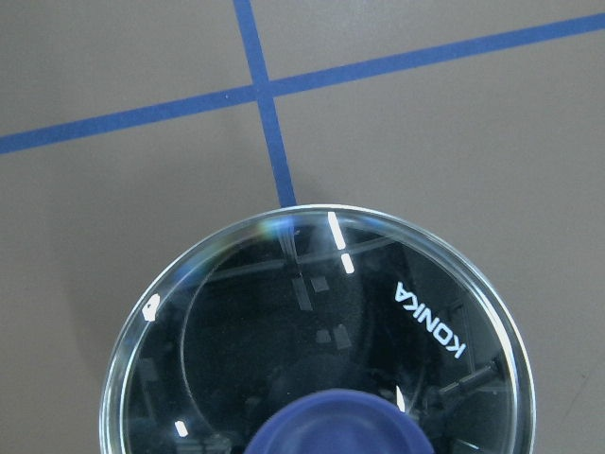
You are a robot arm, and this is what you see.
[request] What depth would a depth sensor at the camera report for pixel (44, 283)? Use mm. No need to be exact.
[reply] 263 millimeters.
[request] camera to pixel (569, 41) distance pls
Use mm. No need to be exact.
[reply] 278 millimeters.
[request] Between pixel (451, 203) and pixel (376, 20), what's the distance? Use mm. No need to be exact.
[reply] 123 millimeters.
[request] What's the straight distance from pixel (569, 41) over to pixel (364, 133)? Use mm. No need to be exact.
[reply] 145 millimeters.
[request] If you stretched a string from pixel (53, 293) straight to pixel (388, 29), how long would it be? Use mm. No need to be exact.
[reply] 260 millimeters.
